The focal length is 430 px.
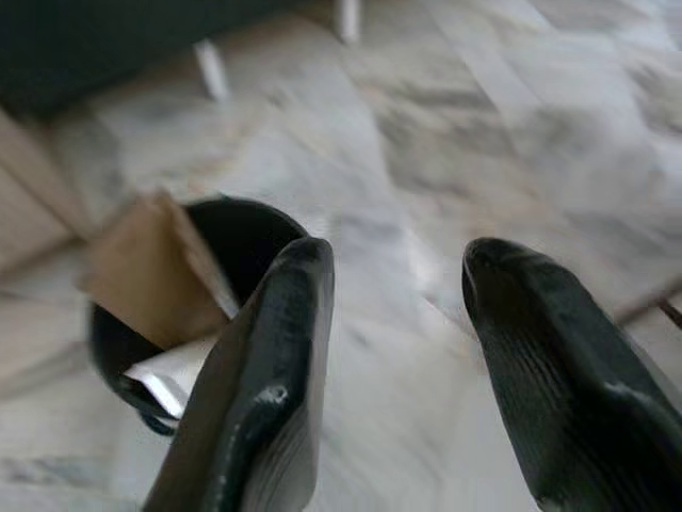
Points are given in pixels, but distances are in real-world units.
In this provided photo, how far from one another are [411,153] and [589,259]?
1.428ft

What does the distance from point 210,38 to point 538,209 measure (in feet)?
2.494

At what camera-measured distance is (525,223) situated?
2.979 ft

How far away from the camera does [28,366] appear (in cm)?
81.5

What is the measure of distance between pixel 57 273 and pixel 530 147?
3.468ft

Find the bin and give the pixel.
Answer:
(112, 357)

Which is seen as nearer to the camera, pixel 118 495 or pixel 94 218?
pixel 118 495

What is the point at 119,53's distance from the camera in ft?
2.681

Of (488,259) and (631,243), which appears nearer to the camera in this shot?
(488,259)

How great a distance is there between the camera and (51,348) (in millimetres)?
825

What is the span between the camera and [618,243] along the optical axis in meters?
0.889

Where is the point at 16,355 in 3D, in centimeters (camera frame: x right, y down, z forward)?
(-61.2, 20.6, 81.9)

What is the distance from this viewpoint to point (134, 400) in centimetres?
47.8

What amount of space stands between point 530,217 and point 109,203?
0.892 m

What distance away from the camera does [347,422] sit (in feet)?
2.438

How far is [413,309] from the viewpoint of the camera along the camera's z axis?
2.731 feet

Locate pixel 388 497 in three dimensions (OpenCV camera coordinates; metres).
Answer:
(0.078, 0.400, 0.686)

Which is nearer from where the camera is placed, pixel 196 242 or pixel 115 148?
pixel 196 242
